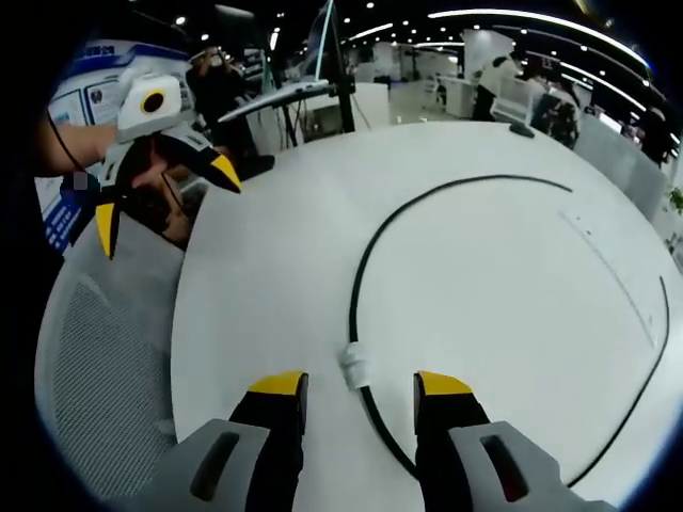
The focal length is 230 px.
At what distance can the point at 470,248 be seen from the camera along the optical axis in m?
0.220

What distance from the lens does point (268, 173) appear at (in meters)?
0.399

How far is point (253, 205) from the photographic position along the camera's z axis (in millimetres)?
327

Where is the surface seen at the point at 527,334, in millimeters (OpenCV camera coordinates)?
(157, 62, 149)

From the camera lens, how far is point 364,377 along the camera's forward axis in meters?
0.152

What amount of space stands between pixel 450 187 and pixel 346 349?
271 millimetres

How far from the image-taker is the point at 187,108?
6.840 ft

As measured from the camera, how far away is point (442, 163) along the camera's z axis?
35.1cm

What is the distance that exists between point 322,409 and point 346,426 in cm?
2.2

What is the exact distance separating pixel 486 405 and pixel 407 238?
7.18 inches

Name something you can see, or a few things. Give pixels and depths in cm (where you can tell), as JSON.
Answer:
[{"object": "gland", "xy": [354, 366], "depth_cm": 15.7}, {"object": "cable", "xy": [363, 268]}, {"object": "mesh chair", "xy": [108, 353]}]

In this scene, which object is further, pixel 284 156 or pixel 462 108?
pixel 462 108

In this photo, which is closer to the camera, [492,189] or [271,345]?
[271,345]

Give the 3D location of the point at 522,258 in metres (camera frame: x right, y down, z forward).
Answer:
(0.192, -0.007, 0.201)

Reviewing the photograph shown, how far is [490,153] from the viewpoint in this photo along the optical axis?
0.384 m

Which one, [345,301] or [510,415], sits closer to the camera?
[510,415]

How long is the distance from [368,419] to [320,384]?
4.5 cm

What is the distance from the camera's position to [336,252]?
238 millimetres
